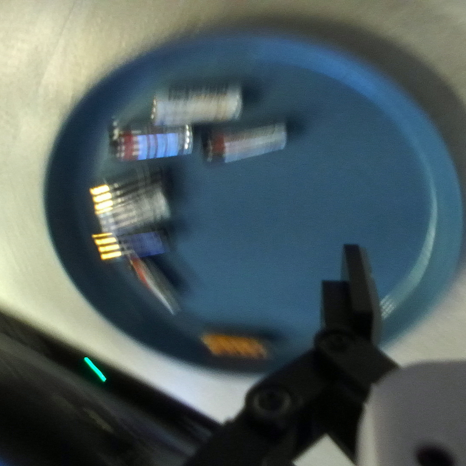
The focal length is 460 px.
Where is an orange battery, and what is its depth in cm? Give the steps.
Position in the image: (237, 345)
Edges: (204, 343), (267, 348)
Span in pixels = sqrt((267 - 204)^2 + (348 - 343)^2) = 63 px
Physical span: about 4.7 cm
Depth = focal length * physical span / span in pixels = 460 * 4.7 / 63 = 34.3 cm
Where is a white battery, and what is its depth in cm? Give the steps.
Position in the image: (196, 106)
Edges: (152, 109), (242, 102)
Span in pixels = sqrt((242 - 152)^2 + (109 - 102)^2) = 90 px
Physical span: about 4.8 cm
Depth = focal length * physical span / span in pixels = 460 * 4.8 / 90 = 24.5 cm
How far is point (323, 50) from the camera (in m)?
0.233
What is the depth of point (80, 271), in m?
0.304
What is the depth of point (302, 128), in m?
0.256
